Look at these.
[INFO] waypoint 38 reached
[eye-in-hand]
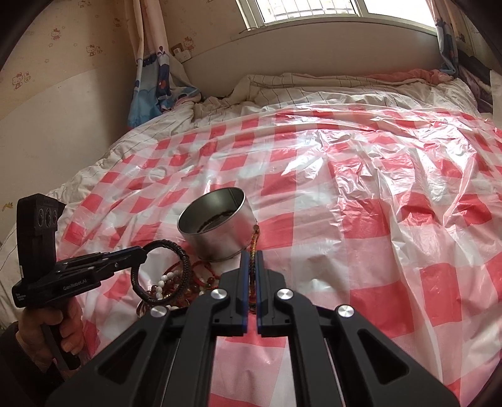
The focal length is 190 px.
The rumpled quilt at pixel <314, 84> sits 74 cm from the camera.
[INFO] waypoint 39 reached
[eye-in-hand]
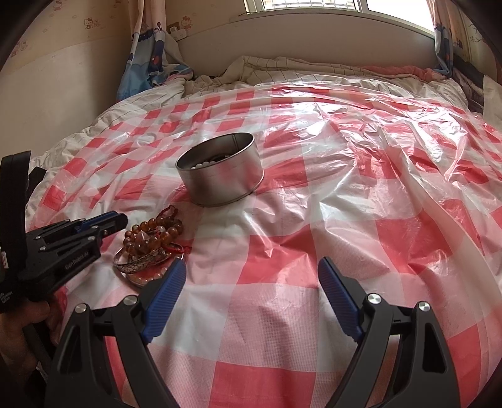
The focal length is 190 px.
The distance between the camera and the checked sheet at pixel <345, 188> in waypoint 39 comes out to 17 cm.
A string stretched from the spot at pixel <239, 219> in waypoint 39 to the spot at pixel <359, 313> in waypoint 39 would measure 14 cm.
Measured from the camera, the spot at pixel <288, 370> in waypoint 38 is 11 cm away.
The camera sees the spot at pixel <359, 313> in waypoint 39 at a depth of 6 cm.
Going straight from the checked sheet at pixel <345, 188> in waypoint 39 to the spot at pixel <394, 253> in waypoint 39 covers 8 cm.
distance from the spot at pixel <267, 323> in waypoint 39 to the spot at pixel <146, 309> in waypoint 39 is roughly 7 cm
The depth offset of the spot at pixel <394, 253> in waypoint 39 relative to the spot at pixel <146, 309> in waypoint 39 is 5 cm.
